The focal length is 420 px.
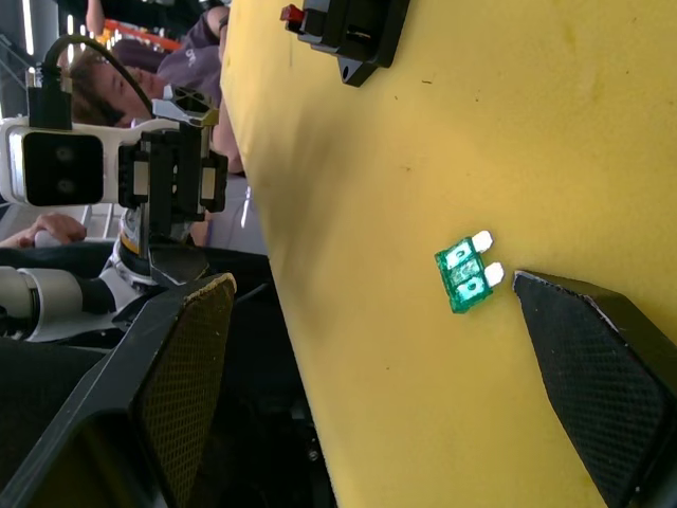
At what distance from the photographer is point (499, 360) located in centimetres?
10.2

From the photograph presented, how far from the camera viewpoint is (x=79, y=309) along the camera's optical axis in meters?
0.342

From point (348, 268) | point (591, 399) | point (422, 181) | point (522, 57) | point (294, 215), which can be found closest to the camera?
point (591, 399)

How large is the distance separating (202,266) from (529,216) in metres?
0.164

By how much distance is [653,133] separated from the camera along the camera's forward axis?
7.6 cm

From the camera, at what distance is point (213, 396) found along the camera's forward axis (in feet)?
0.275

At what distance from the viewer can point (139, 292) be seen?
0.361m

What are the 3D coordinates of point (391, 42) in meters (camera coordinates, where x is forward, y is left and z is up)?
(0.160, -0.021, 0.081)

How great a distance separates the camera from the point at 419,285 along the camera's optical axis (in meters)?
0.133

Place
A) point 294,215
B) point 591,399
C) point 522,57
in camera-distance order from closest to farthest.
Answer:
1. point 591,399
2. point 522,57
3. point 294,215

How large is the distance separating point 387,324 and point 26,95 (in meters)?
0.210

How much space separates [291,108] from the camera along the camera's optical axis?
0.260 metres

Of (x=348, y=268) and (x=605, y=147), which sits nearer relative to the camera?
(x=605, y=147)

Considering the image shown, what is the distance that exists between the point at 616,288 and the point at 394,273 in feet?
0.245

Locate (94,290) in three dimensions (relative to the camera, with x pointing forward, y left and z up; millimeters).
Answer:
(353, 212, -34)

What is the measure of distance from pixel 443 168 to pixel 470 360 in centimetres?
5.8

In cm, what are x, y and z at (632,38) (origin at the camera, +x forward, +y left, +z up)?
(8.1, -5.8, 4.2)

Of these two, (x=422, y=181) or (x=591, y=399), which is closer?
(x=591, y=399)

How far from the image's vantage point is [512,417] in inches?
3.81

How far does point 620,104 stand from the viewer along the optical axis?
0.082 m

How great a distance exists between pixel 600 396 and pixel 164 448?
71 millimetres

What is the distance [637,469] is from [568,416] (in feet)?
0.055
